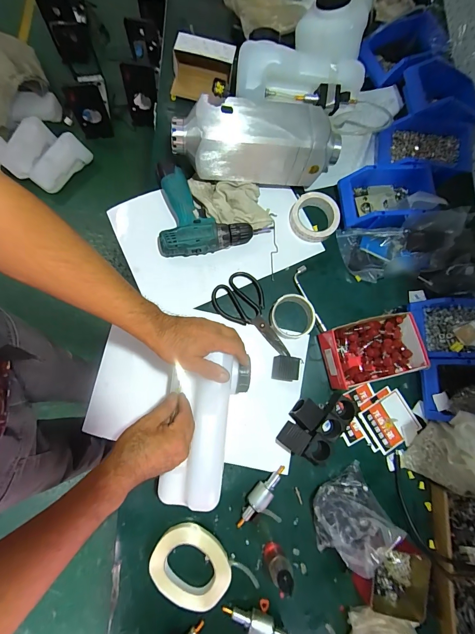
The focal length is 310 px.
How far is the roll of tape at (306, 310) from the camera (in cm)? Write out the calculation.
Edges: (269, 316), (315, 316)
Actual size ~ 9.2 cm
Size in the image = 315 - 269 = 46 px
Depth = focal length * actual size / size in the image = 310 * 9.2 / 46 = 62.0 cm
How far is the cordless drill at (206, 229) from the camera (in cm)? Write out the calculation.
Edges: (161, 231), (266, 230)
Actual size ~ 21.7 cm
Size in the image = sqrt((266 - 161)**2 + (231 - 230)**2) = 105 px
Depth = focal length * actual size / size in the image = 310 * 21.7 / 105 = 64.1 cm
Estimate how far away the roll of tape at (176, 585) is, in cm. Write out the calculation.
Edges: (158, 541), (224, 594)
Actual size ~ 14.0 cm
Size in the image = sqrt((224 - 158)**2 + (594 - 541)**2) = 85 px
Depth = focal length * actual size / size in the image = 310 * 14.0 / 85 = 51.1 cm
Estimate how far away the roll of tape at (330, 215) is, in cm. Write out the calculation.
Edges: (288, 217), (340, 217)
Actual size ~ 11.1 cm
Size in the image = 340 - 288 = 52 px
Depth = focal length * actual size / size in the image = 310 * 11.1 / 52 = 66.2 cm
